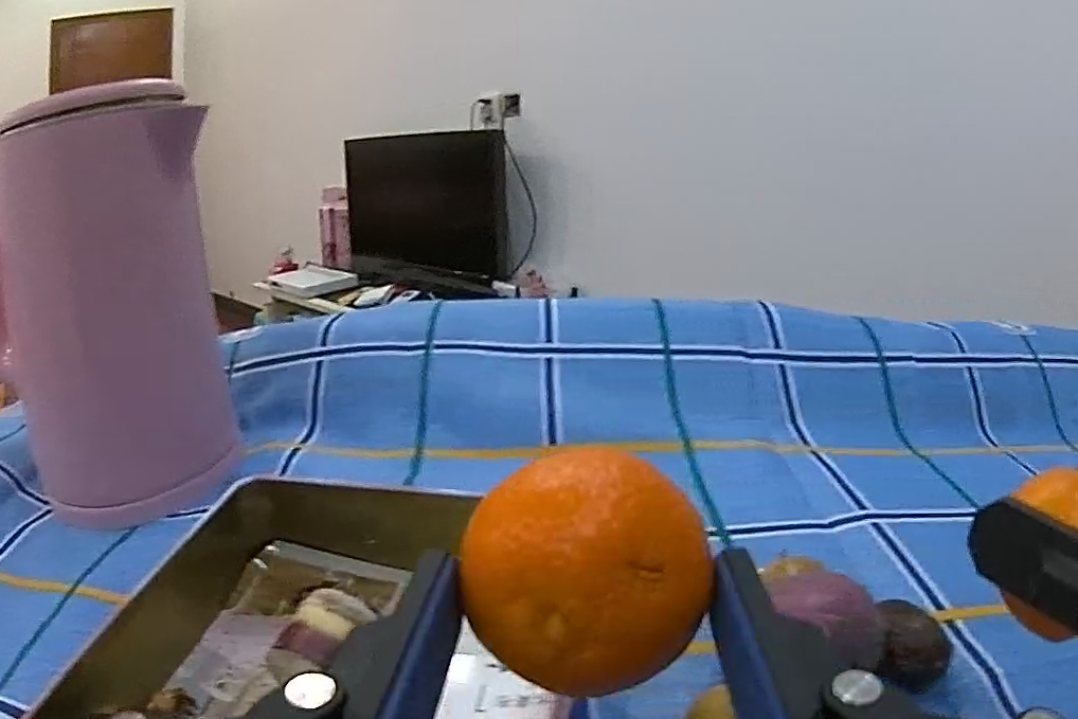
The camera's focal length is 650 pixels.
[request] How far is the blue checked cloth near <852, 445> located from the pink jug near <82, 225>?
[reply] 45.7 cm
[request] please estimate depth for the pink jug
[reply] 23.7 cm
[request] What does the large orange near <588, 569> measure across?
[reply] 4.4 cm
